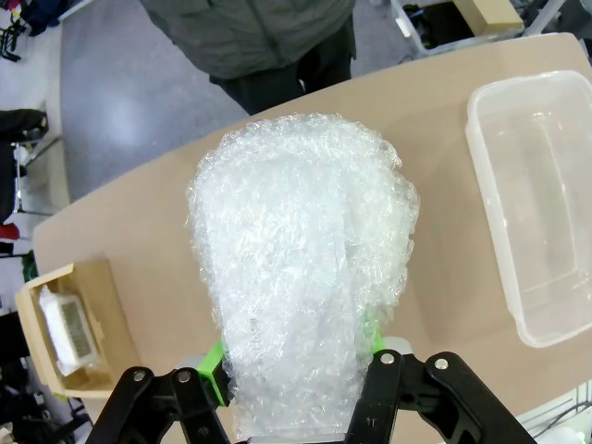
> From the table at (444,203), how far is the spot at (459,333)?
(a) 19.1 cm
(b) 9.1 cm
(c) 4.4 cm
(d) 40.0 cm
a
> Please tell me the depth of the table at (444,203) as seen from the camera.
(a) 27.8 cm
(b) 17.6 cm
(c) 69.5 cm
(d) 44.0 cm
d
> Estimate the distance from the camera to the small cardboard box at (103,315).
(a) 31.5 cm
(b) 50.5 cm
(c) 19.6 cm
b
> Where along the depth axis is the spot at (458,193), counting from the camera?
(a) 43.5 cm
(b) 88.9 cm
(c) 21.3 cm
a
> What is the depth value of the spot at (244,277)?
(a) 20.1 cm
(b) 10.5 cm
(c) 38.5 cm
b
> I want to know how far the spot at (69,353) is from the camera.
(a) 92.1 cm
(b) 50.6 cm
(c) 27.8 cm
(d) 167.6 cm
b
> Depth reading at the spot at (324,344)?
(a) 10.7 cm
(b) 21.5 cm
a
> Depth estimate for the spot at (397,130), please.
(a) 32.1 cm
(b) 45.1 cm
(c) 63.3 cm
b
